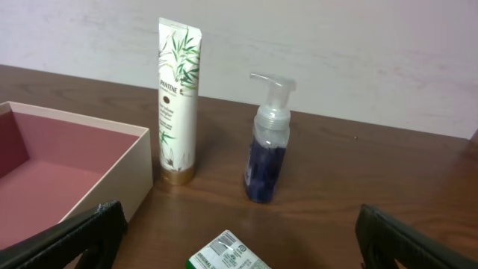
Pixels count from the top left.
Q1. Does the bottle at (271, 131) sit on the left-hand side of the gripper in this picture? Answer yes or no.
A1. No.

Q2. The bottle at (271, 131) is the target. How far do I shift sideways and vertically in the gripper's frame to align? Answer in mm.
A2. 39 mm to the right, 44 mm down.

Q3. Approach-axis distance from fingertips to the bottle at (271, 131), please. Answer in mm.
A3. Around 188 mm.

